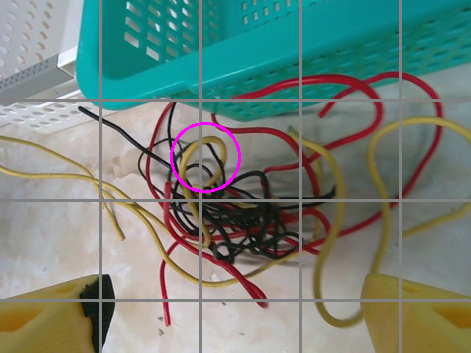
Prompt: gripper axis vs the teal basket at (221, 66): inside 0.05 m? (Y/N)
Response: N

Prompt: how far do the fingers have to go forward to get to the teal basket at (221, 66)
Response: 0.036 m

